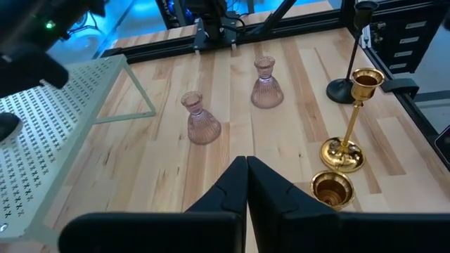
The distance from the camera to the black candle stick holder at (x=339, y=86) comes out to forty-six centimetres.
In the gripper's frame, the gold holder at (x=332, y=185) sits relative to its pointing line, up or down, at six centimetres down.
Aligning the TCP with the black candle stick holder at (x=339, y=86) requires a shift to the right.
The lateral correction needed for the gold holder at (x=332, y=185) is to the right.
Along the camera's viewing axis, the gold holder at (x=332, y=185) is twenty centimetres out.
